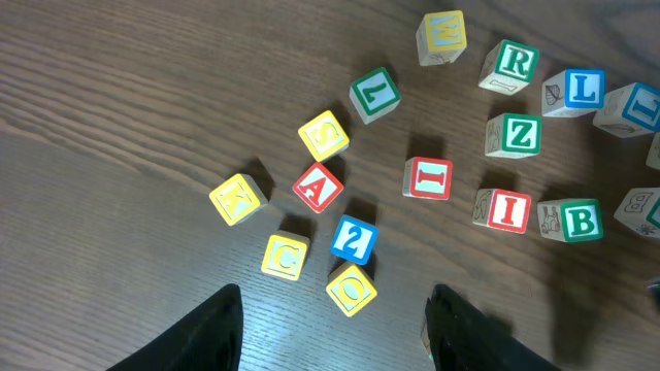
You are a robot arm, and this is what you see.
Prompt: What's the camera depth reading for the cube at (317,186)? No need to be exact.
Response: approx. 10 inches

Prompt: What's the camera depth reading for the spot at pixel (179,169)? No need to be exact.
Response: approx. 11 inches

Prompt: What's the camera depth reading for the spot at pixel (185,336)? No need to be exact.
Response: approx. 3 inches

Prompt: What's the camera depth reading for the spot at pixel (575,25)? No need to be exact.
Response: approx. 11 inches

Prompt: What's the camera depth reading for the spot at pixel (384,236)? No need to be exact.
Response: approx. 11 inches

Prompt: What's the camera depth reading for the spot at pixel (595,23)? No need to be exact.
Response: approx. 11 inches

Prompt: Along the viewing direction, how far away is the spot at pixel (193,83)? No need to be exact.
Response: approx. 11 inches

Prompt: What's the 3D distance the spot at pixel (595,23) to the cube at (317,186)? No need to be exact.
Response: approx. 11 inches

